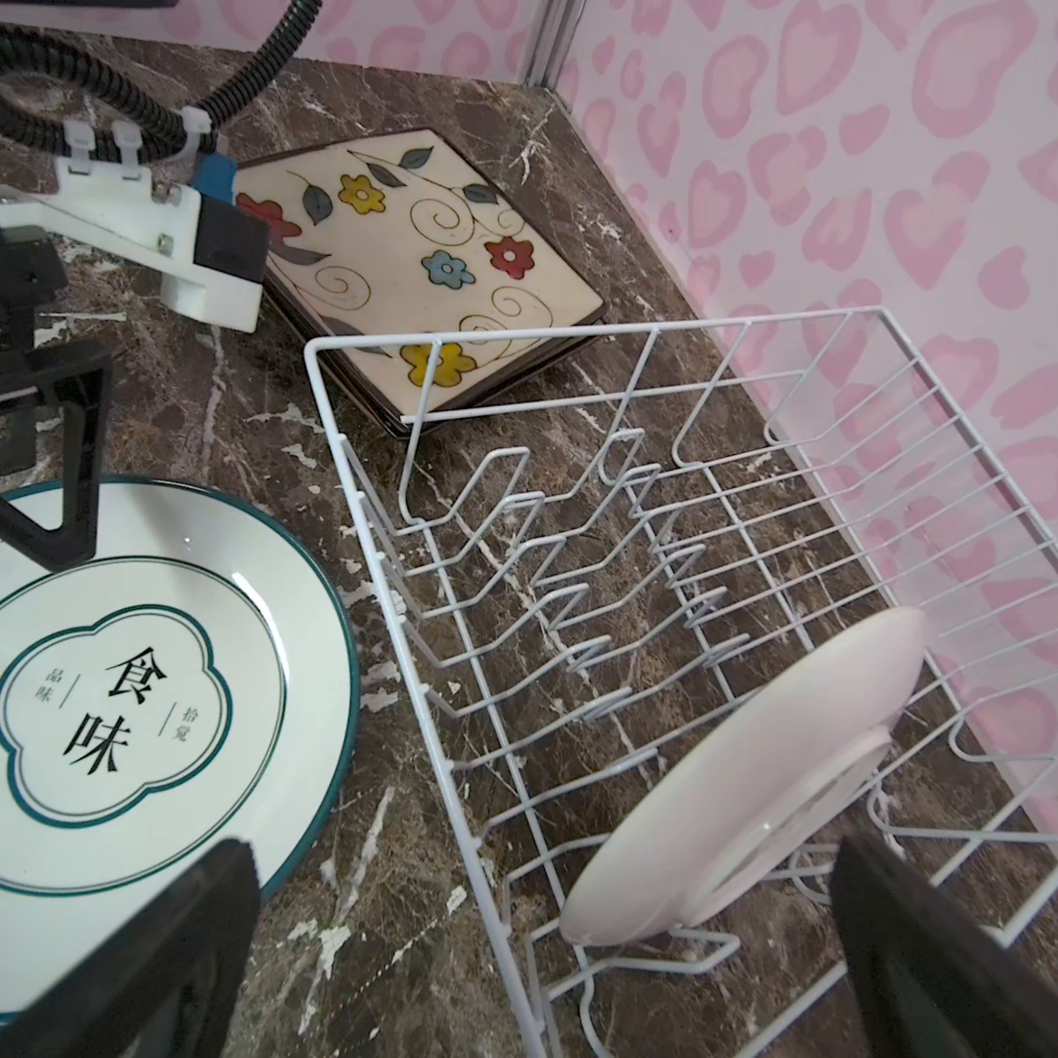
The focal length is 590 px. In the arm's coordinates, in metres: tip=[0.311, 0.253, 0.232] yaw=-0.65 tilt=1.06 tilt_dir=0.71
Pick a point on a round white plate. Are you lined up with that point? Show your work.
Round white plate: at (755, 769)
Going straight down, the gripper lands at: (374, 904)
Gap right in the image ≈ 0.098 m
Gap up in the image ≈ 0.034 m
Image right, in the arm's axes = (cos(yaw), sin(yaw)) = (cos(-0.65), sin(-0.65)) = (0.796, -0.605)
Image up, in the arm's axes = (-sin(yaw), cos(yaw)) = (0.605, 0.796)
Move = gap right · image right + gap up · image up = 0.098 · (0.796, -0.605) + 0.034 · (0.605, 0.796) = (0.099, -0.032) m
Target = tip + move = (0.311, 0.253) + (0.099, -0.032) = (0.410, 0.221) m
Distance to move = √(0.099² + (-0.032)²) = 0.104 m
Lined up (within 0.02 m)? 0.104 ≥ 0.02, so no
